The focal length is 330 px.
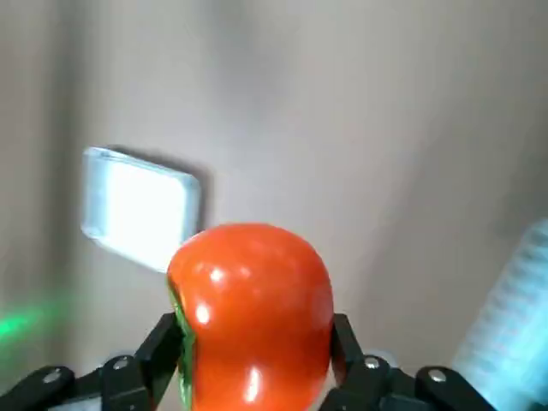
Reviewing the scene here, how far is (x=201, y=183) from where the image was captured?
449 millimetres

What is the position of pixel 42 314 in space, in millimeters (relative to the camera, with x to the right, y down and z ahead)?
(-484, 224, 683)

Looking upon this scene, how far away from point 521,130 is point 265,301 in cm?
29.9

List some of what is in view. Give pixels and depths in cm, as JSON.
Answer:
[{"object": "scale", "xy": [137, 205], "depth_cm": 47.0}, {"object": "tomato", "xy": [253, 300], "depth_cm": 11.4}]

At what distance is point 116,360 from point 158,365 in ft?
0.059

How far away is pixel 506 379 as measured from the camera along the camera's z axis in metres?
0.234

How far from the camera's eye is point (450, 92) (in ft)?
1.011

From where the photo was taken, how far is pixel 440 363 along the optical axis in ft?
1.157

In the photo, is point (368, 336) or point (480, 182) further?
point (368, 336)

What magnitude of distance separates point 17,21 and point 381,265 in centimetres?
69.9

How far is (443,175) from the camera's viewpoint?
1.059 feet

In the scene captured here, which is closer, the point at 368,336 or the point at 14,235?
the point at 368,336

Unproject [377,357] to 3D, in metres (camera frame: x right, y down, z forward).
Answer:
(0.033, 0.049, 0.107)

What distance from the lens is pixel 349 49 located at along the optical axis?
34.1 centimetres

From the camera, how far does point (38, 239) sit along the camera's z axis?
2.107 ft

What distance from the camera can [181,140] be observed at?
45.2cm

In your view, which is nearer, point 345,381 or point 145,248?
point 345,381

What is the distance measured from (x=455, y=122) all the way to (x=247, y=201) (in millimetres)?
244
